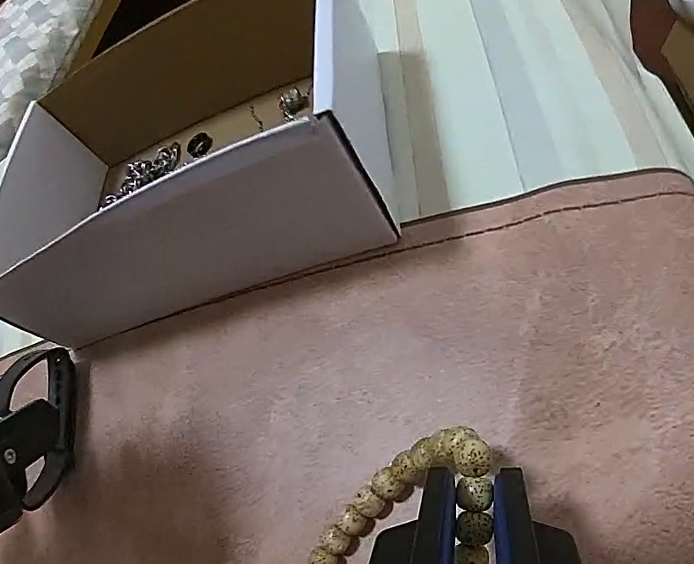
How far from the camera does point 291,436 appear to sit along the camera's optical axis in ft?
0.587

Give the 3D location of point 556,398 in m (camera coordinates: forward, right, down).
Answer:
(0.149, 0.063, 0.035)

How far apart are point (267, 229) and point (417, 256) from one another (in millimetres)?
54

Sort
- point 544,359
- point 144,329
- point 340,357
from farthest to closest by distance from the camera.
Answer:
point 144,329 → point 340,357 → point 544,359

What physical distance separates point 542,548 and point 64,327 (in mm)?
223

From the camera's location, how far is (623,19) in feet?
0.887

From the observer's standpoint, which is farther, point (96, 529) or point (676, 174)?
point (96, 529)

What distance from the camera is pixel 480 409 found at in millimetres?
157

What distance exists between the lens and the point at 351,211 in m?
0.176

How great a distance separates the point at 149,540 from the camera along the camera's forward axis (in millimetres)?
185

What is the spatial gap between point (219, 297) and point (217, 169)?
0.079 meters

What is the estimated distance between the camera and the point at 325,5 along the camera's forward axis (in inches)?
6.44

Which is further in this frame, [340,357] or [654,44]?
[654,44]

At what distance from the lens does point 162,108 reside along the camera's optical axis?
26.7cm

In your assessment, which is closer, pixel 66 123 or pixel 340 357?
pixel 340 357

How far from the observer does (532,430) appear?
0.148 meters

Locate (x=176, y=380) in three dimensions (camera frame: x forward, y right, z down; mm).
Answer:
(210, -72, 38)

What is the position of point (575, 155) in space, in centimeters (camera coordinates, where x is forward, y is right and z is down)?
(18.3, 8.3, -5.0)

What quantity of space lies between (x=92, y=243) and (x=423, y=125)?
13.9cm

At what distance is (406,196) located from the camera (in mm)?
204

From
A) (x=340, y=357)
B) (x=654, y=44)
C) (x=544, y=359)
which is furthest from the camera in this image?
(x=654, y=44)

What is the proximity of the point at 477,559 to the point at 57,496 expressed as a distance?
206 mm

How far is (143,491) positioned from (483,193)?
17.9 cm
